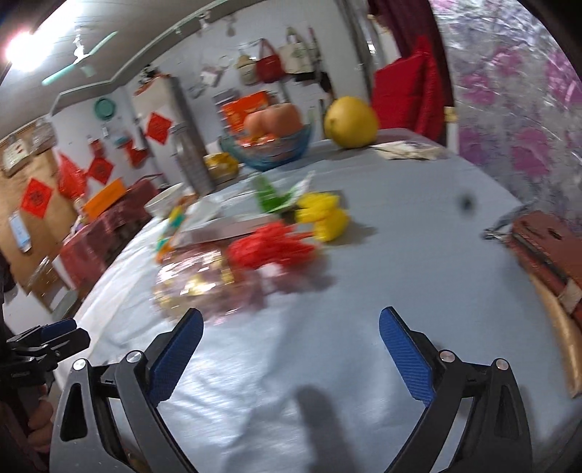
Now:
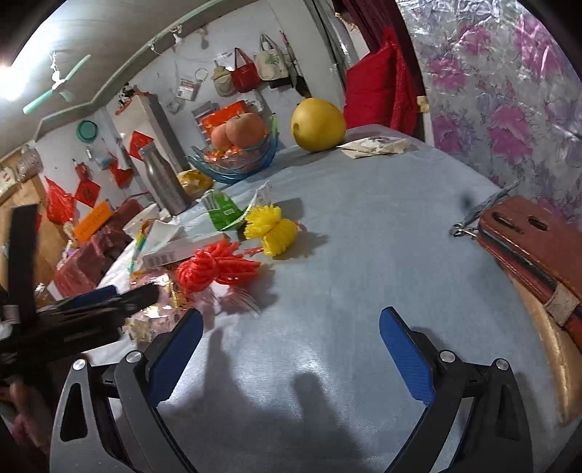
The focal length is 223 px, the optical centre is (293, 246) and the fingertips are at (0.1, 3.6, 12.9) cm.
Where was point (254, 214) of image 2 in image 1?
[310, 200]
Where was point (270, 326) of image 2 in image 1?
[328, 307]
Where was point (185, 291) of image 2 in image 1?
[239, 268]
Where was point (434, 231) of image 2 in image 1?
[468, 233]
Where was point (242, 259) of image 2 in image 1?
[297, 242]
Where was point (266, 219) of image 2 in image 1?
[324, 205]
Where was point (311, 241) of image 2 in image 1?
[361, 231]
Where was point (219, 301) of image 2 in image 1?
[270, 281]
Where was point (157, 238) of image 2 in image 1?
[200, 214]
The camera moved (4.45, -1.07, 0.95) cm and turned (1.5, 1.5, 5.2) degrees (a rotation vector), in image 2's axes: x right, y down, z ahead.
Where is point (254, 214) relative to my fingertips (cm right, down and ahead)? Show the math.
In image 1: (310, 200)
Lens distortion: small
Without the rotation = (310, 200) rotated by (-1.5, -1.5, -5.2) degrees = (300, 205)
Parallax in x = 300 - 254 = 46 px
Pixels from centre = 300 - 293 = 7 px
Depth = (focal length * move right - pixels from centre * move ahead) / parallax = (223 * 4.45 - 7 * 0.95) / 46 = (992.35 - 6.65) / 46 = 985.7 / 46 = 21.4 cm
Right of the camera ~ -3.9 cm
Down from the camera ~ -3.1 cm
Offset = (right, down, depth) - fingertips = (-3.9, -3.1, 21.4) - (0.1, 3.6, 12.9) = (-4.0, -6.7, 8.5) cm
Is that point where the fingertips would close? no
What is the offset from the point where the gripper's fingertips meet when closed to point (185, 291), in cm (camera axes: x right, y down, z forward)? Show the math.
In image 1: (239, 268)
Lens distortion: too large to triangulate
Depth by eye ~ 15.9 cm
Right of the camera ~ -8.5 cm
Down from the camera ~ 3.5 cm
Offset = (right, down, depth) - fingertips = (-8.5, 3.5, 15.9) - (0.1, 3.6, 12.9) = (-8.6, -0.1, 3.0) cm
Is that point where the fingertips would close? no
